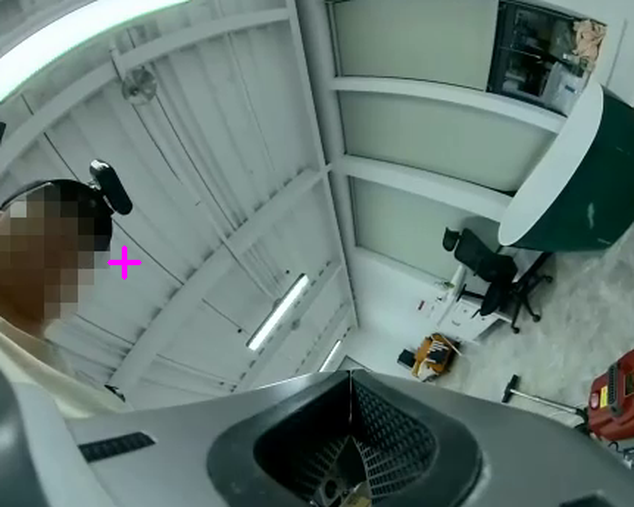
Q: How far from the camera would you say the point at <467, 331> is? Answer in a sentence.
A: The camera's distance to the point at <467, 331> comes out to 2.59 meters.
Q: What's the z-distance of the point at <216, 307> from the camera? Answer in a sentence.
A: The distance from the camera to the point at <216, 307> is 2.34 meters.
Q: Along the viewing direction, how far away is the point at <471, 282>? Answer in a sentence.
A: In this image, the depth of the point at <471, 282> is roughly 2.33 meters.
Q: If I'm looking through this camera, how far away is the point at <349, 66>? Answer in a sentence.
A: The point at <349, 66> has a depth from the camera of 1.83 meters.
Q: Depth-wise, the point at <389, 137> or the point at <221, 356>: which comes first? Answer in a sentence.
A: Of the two, the point at <389, 137> and the point at <221, 356>, the one nearest the camera is the point at <389, 137>.
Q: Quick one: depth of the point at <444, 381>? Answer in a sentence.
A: In this image, the depth of the point at <444, 381> is roughly 3.48 meters.
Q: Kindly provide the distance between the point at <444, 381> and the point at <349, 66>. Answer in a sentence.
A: Going straight from the point at <444, 381> to the point at <349, 66> covers 5.13 meters.
